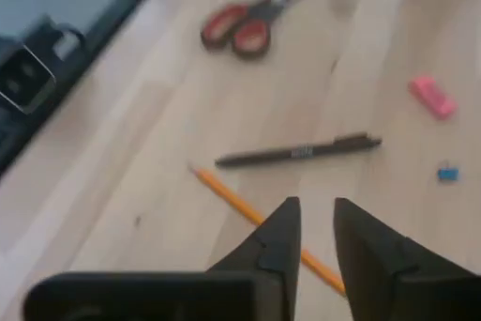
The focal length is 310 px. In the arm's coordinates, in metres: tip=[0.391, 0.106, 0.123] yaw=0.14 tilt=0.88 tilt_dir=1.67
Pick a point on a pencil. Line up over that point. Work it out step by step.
Pencil: pixel (330, 277)
Where the gripper would land: (290, 280)
Offset right in the image: about 0.029 m
Offset up in the image: about 0.002 m
Image right, in the arm's axes = (cos(yaw), sin(yaw)) = (cos(0.14), sin(0.14)) = (0.990, 0.140)
Image up, in the arm's axes = (-sin(yaw), cos(yaw)) = (-0.140, 0.990)
Move = offset right * image right + offset up * image up = 0.029 * (0.990, 0.140) + 0.002 * (-0.140, 0.990) = (0.028, 0.006) m
Target = tip + move = (0.391, 0.106) + (0.028, 0.006) = (0.419, 0.112) m
Length of the move = sqrt(0.028^2 + 0.006^2) = 0.029 m
Lined up already (within 0.02 m)? 0.029 >= 0.02, so no
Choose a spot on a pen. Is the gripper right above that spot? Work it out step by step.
Pen: pixel (355, 142)
Where the gripper would land: (290, 280)
Offset right in the image: about 0.056 m
Offset up in the image: about 0.112 m
Image right, in the arm's axes = (cos(yaw), sin(yaw)) = (cos(0.14), sin(0.14)) = (0.990, 0.140)
Image up, in the arm's axes = (-sin(yaw), cos(yaw)) = (-0.140, 0.990)
Move = offset right * image right + offset up * image up = 0.056 * (0.990, 0.140) + 0.112 * (-0.140, 0.990) = (0.040, 0.119) m
Target = tip + move = (0.391, 0.106) + (0.040, 0.119) = (0.431, 0.225) m
Length of the move = sqrt(0.040^2 + 0.119^2) = 0.126 m
Lined up (within 0.02 m)? 0.126 >= 0.02, so no
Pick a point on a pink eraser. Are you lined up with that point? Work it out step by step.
Pink eraser: pixel (424, 88)
Where the gripper would land: (290, 280)
Offset right in the image: about 0.132 m
Offset up in the image: about 0.176 m
Image right, in the arm's axes = (cos(yaw), sin(yaw)) = (cos(0.14), sin(0.14)) = (0.990, 0.140)
Image up, in the arm's axes = (-sin(yaw), cos(yaw)) = (-0.140, 0.990)
Move = offset right * image right + offset up * image up = 0.132 * (0.990, 0.140) + 0.176 * (-0.140, 0.990) = (0.106, 0.193) m
Target = tip + move = (0.391, 0.106) + (0.106, 0.193) = (0.497, 0.299) m
Length of the move = sqrt(0.106^2 + 0.193^2) = 0.220 m
Lined up (within 0.02 m)? 0.220 >= 0.02, so no
